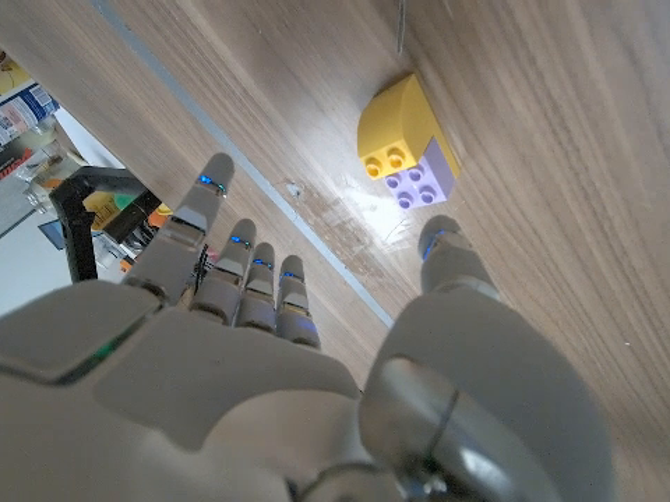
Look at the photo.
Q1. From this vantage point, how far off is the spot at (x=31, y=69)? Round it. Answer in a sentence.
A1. Relative to the camera, the spot at (x=31, y=69) sits at a depth of 39 cm.

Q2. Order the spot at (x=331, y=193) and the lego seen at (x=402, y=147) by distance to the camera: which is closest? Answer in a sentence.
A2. Of the spot at (x=331, y=193) and the lego seen at (x=402, y=147), the shallower in depth is the lego seen at (x=402, y=147).

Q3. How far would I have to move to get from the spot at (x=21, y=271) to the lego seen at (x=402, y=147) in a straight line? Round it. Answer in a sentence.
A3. The segment joining the spot at (x=21, y=271) and the lego seen at (x=402, y=147) has a length of 232 cm.

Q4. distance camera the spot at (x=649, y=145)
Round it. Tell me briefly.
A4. The spot at (x=649, y=145) is at a depth of 15 cm.

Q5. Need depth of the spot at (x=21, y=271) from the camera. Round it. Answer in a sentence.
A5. Judging by eye, the spot at (x=21, y=271) is 162 cm from the camera.

